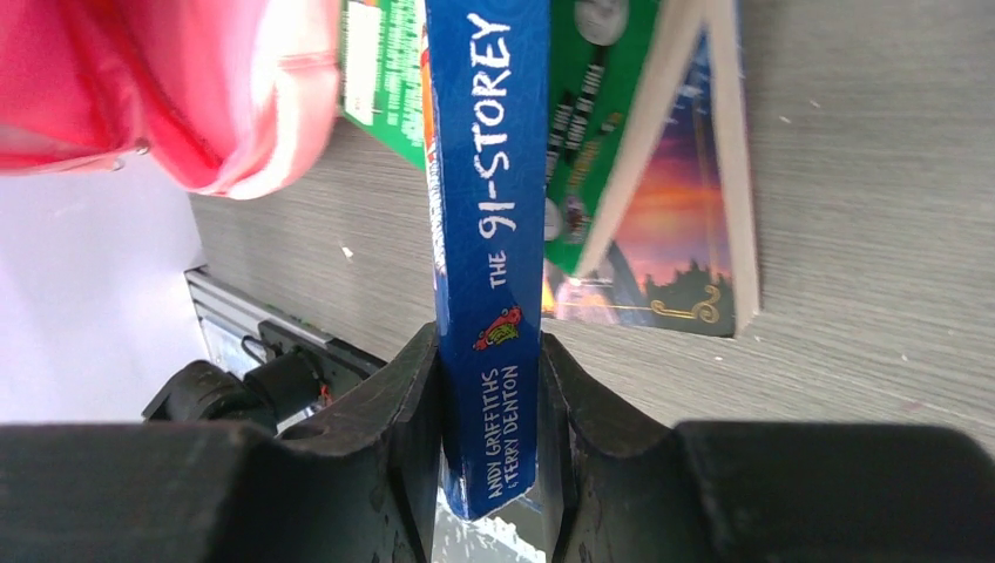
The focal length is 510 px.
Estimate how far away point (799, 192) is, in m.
0.215
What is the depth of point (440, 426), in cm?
11.8
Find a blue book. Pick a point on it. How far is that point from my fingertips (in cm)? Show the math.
Where the fingertips would meet: pixel (489, 340), depth ≈ 14.9 cm
Blue book: pixel (485, 43), depth ≈ 8.8 cm
Forward = object depth − fingertip depth = 8.8 − 14.9 = -6.1 cm
Right of the fingertips ≈ 0.0 cm
Down from the fingertips ≈ -5.9 cm
Straight-line distance = √(forward² + right² + down²) = √((-6.1)² + 0.0² + (-5.9)²) = 8.5 cm
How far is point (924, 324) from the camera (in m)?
0.203
